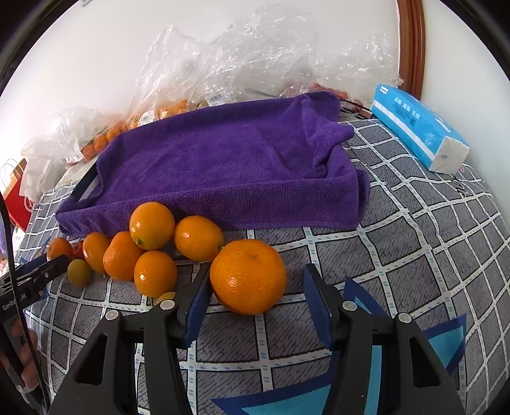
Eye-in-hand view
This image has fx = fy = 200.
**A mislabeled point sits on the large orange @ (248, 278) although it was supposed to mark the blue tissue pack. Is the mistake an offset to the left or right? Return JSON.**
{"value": "left"}

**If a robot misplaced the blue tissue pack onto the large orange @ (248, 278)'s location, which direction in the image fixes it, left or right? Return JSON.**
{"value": "right"}

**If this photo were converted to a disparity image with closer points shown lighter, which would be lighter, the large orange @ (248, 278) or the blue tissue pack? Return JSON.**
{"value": "the large orange"}

